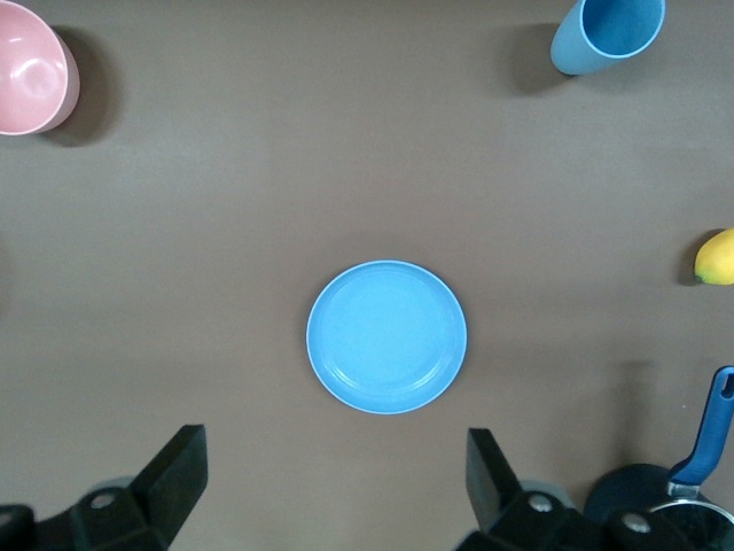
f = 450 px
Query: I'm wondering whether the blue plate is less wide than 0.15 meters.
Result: no
